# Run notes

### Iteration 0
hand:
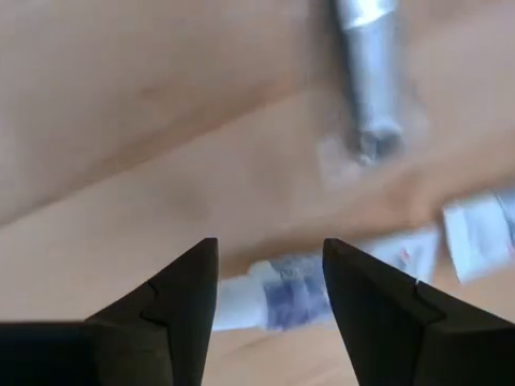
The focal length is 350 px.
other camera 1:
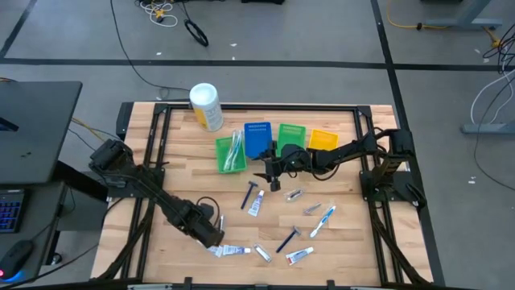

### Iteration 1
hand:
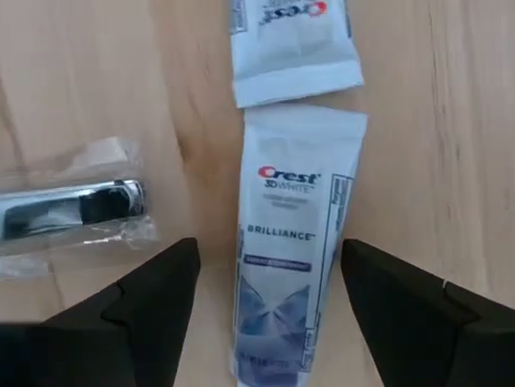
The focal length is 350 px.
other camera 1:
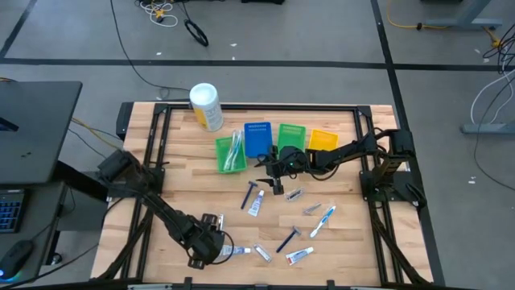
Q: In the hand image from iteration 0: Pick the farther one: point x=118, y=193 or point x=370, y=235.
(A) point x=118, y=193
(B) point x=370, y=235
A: (B)
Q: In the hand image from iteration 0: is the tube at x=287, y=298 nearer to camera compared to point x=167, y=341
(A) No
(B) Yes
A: (A)
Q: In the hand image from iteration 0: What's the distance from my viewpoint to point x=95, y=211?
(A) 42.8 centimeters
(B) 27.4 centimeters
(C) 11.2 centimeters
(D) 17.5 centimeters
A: (C)
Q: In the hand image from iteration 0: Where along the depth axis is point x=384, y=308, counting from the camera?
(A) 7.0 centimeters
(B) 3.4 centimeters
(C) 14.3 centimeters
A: (A)
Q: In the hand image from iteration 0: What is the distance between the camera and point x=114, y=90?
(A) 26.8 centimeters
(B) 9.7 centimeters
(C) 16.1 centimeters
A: (B)
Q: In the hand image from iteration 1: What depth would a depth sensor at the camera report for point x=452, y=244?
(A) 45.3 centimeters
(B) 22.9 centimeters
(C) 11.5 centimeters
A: (C)
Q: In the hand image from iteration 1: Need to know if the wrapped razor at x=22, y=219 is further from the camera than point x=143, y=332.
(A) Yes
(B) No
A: (A)
